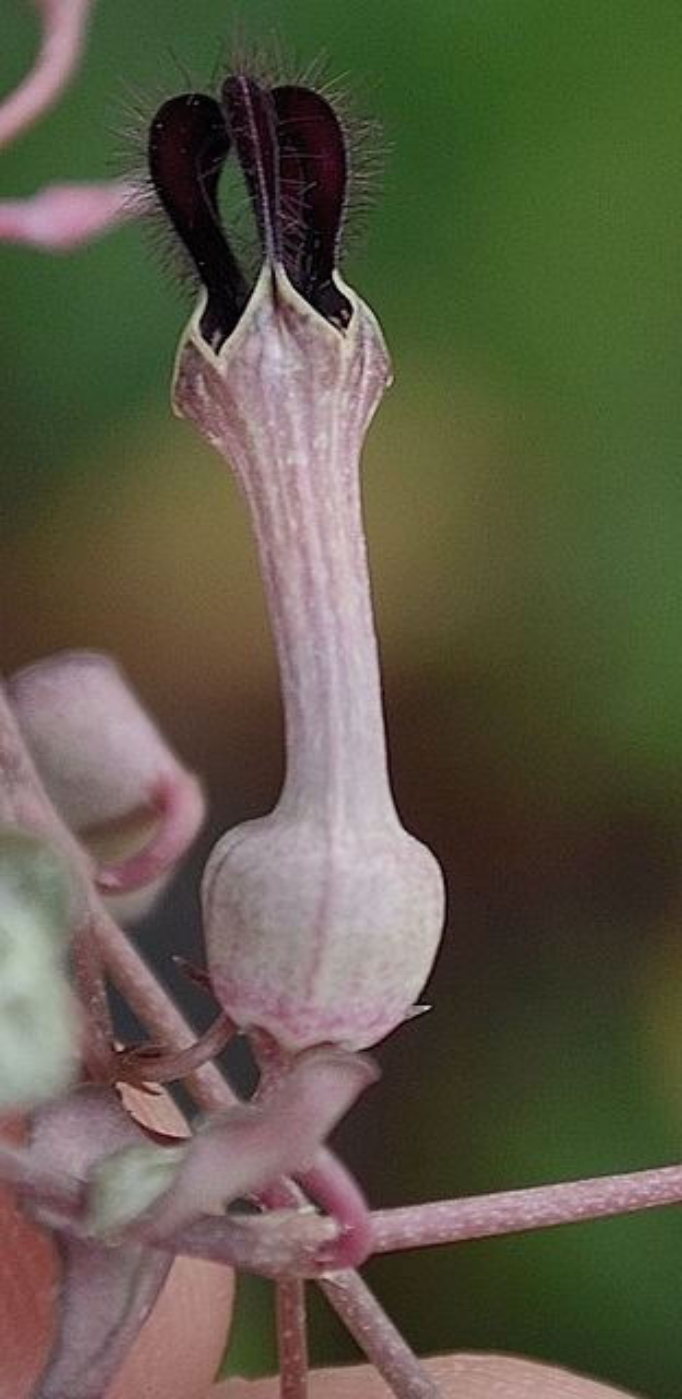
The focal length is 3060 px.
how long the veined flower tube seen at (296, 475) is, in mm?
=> Roughly 20 millimetres at its longest.
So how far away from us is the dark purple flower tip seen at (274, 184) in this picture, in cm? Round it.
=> 7 centimetres or so.
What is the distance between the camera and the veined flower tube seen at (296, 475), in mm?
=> Estimated at 65 millimetres.
